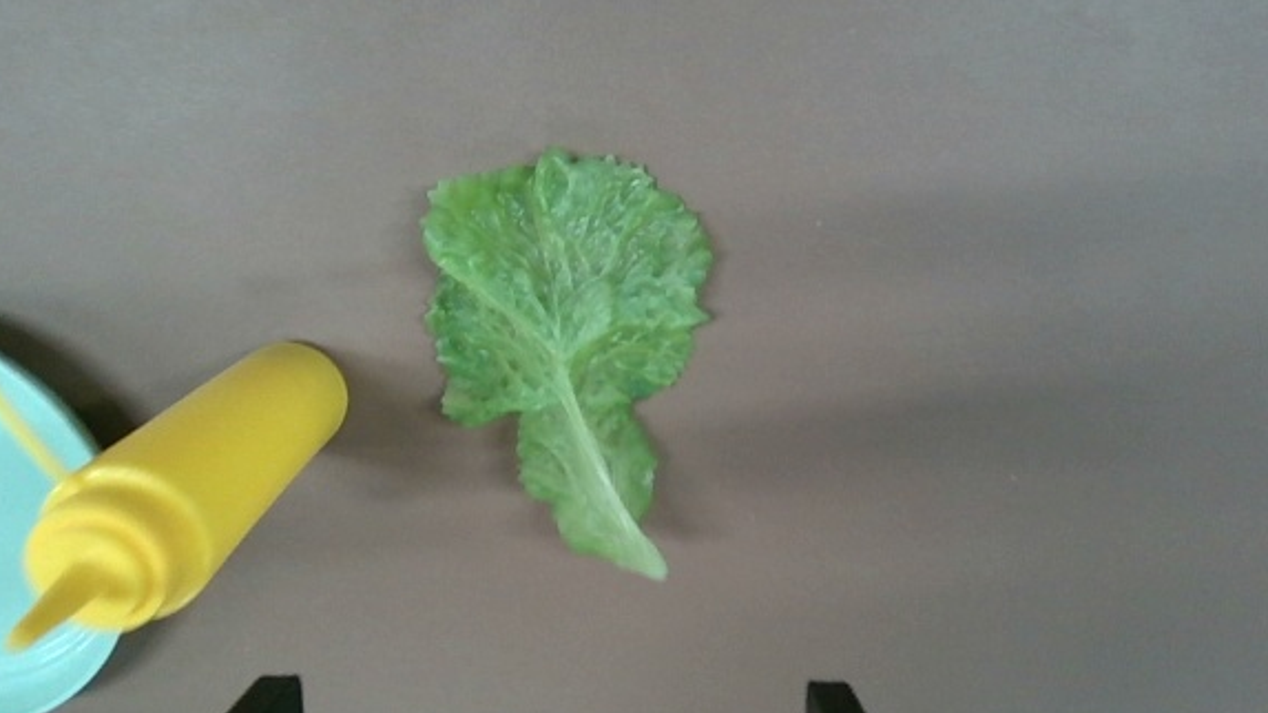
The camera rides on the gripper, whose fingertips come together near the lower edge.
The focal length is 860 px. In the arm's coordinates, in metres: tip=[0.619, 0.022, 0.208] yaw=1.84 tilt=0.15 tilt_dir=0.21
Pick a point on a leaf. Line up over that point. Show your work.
Leaf: pixel (565, 313)
Going straight down, the gripper lands at: (590, 412)
Gap right in the picture ≈ -0.008 m
Gap up in the picture ≈ 0.041 m
Picture right, in the arm's axes = (cos(yaw), sin(yaw)) = (cos(1.84), sin(1.84)) = (-0.266, 0.964)
Picture up, in the arm's axes = (-sin(yaw), cos(yaw)) = (-0.964, -0.266)
Move = gap right × picture right + gap up × picture up = -0.008 × (-0.266, 0.964) + 0.041 × (-0.964, -0.266) = (-0.037, -0.019) m
Target = tip + move = (0.619, 0.022) + (-0.037, -0.019) = (0.582, 0.003) m
Distance to move = √((-0.037)² + (-0.019)²) = 0.042 m
Lined up before the move (within 0.02 m)? 0.042 ≥ 0.02, so no
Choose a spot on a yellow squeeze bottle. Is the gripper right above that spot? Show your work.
Yellow squeeze bottle: pixel (138, 528)
Going straight down, the gripper lands at: (590, 412)
Gap right in the picture ≈ -0.114 m
Gap up in the picture ≈ 0.009 m (as if seen from straight overhead; perspective puts the point's pixel below the landing spot)
Picture right, in the arm's axes = (cos(yaw), sin(yaw)) = (cos(1.84), sin(1.84)) = (-0.266, 0.964)
Picture up, in the arm's axes = (-sin(yaw), cos(yaw)) = (-0.964, -0.266)
Move = gap right × picture right + gap up × picture up = -0.114 × (-0.266, 0.964) + 0.009 × (-0.964, -0.266) = (0.022, -0.112) m
Target = tip + move = (0.619, 0.022) + (0.022, -0.112) = (0.641, -0.090) m
Distance to move = √(0.022² + (-0.112)²) = 0.114 m
Lined up (within 0.02 m)? 0.114 ≥ 0.02, so no
